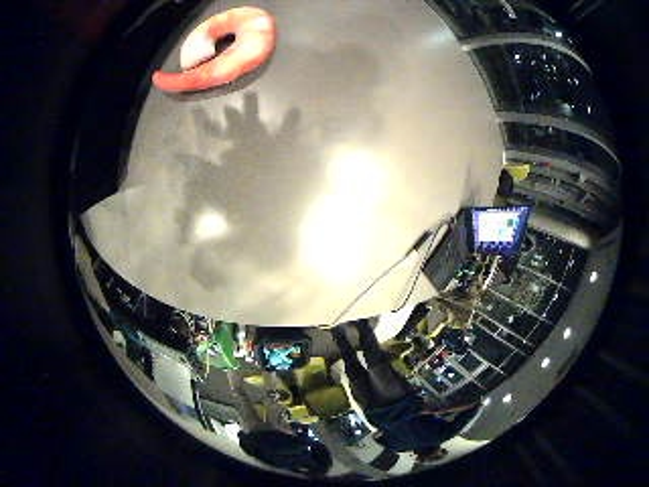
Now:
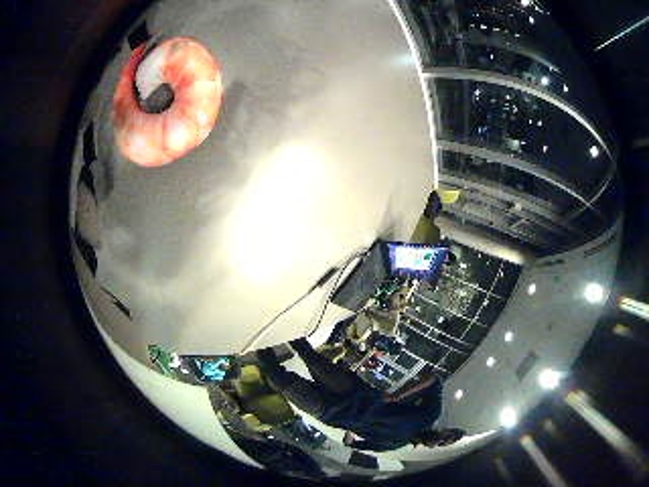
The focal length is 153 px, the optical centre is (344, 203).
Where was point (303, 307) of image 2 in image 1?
[399, 272]
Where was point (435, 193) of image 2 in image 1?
[505, 171]
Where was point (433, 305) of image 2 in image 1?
[505, 301]
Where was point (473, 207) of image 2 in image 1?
[543, 185]
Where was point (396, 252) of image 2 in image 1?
[480, 221]
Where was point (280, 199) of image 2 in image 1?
[387, 156]
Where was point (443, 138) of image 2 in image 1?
[501, 110]
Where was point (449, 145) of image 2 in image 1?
[508, 115]
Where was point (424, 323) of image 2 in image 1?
[494, 322]
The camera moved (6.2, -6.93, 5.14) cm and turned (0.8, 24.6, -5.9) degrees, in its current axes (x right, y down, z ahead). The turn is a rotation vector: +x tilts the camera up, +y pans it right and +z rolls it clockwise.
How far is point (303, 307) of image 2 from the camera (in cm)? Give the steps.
In image 1: (399, 272)
Lens distortion: too large to triangulate
Depth: about 32.8 cm
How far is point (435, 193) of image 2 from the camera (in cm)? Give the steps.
In image 1: (505, 171)
Lens distortion: too large to triangulate
Depth: about 190.3 cm
